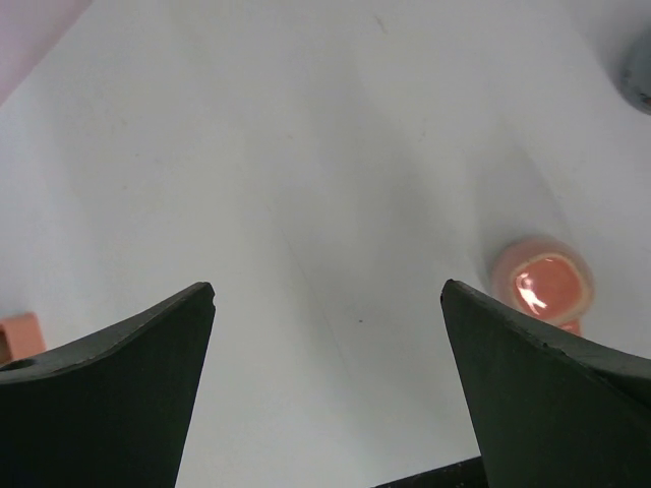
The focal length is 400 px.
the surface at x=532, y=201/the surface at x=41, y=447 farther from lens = surface at x=532, y=201
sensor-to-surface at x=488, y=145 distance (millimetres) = 332
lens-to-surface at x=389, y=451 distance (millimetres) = 366
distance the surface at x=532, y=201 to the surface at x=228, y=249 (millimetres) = 305
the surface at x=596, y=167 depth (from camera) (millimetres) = 300
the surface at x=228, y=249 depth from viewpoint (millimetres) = 442
